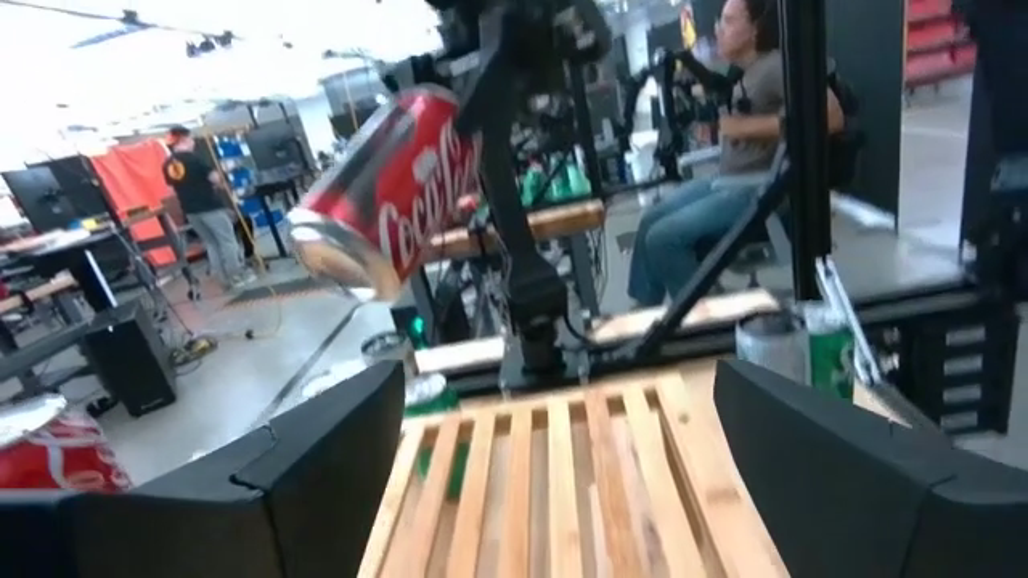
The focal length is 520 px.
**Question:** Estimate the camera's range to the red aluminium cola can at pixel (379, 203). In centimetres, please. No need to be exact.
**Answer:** 25 cm or so.

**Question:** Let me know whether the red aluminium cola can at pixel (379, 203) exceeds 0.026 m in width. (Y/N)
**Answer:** Y.

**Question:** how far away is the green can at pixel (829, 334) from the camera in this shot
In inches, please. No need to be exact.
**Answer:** It's roughly 19 in from the lens.

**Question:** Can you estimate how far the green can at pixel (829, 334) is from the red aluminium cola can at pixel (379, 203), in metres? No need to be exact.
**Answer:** About 0.43 m.

